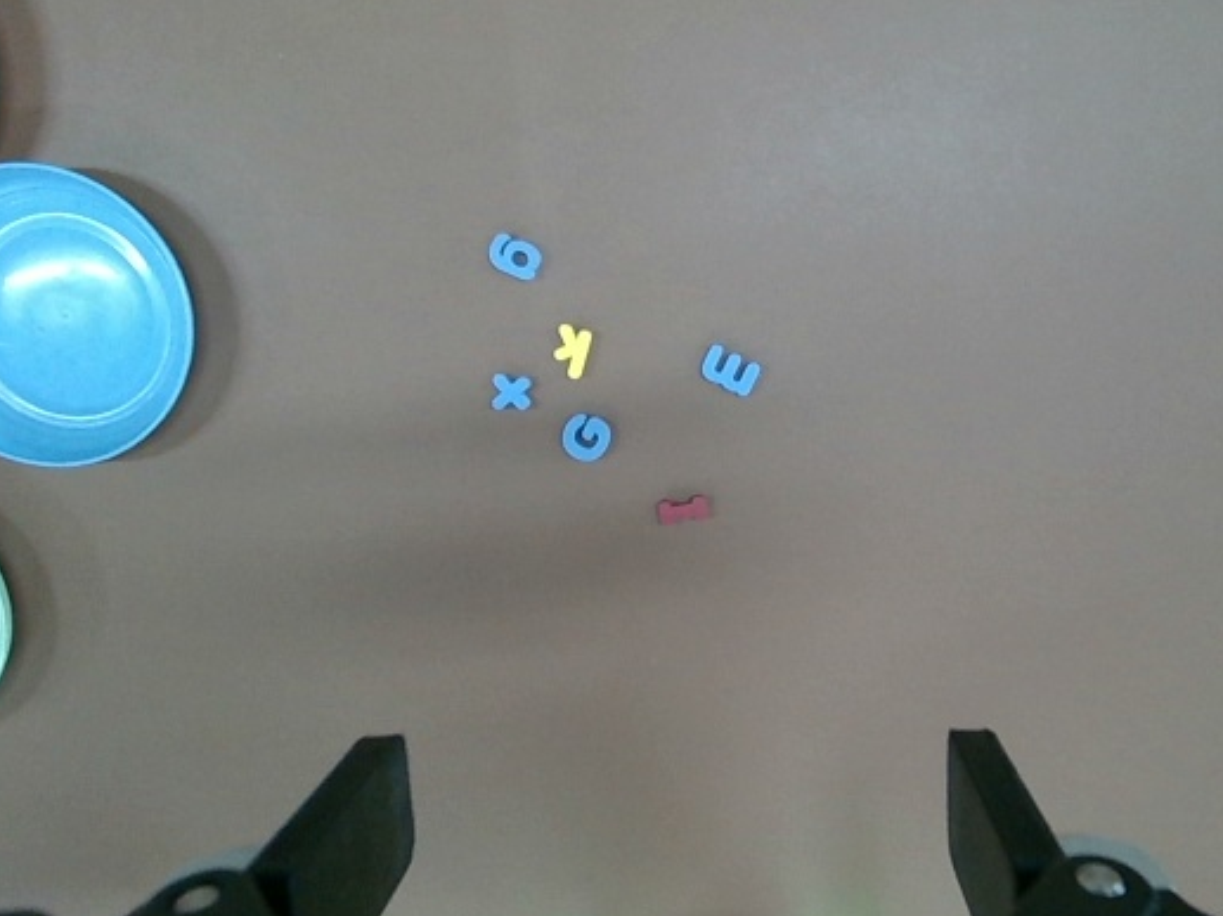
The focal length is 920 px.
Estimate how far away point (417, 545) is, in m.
0.646
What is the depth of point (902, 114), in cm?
59.1
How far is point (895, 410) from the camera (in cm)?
62.7
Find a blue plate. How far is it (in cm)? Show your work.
Location: (83, 304)
Opposite edges: (85, 178), (85, 462)
Size in the image = 462 - 178 = 284 px
Actual size ≈ 18.7 cm
Distance = focal length · actual size / size in the image = 920 · 18.7 / 284 = 60.6 cm
